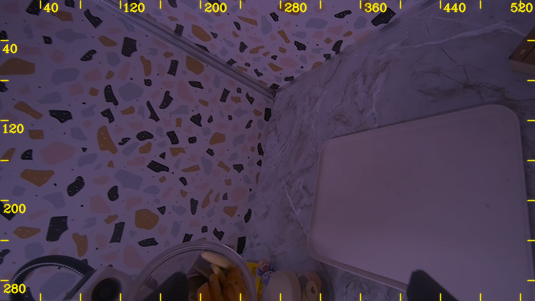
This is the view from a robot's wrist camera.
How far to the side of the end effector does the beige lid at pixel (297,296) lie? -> left 5mm
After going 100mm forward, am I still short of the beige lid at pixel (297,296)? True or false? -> true
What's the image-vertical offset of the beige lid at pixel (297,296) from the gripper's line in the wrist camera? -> down 298mm
